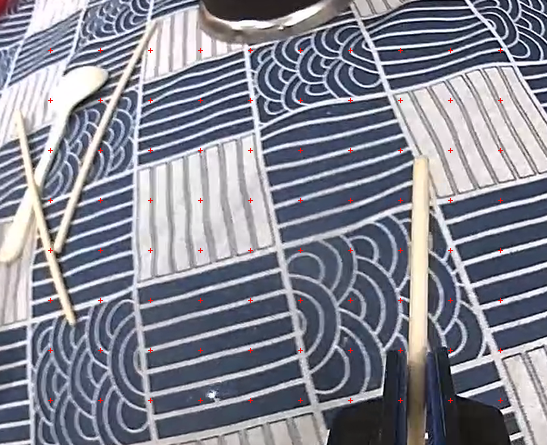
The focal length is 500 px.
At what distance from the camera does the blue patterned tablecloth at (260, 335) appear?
about 0.209 m

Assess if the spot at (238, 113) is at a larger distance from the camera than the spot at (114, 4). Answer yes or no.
no

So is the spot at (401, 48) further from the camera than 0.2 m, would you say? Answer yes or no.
yes

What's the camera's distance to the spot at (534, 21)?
about 0.262 m

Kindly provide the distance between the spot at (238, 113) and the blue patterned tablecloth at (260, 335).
about 0.130 m

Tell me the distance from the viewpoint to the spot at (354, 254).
about 0.215 m

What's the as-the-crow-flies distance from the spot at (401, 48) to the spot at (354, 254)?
about 0.135 m

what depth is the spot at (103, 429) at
about 0.207 m

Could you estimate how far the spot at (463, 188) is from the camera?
about 0.216 m

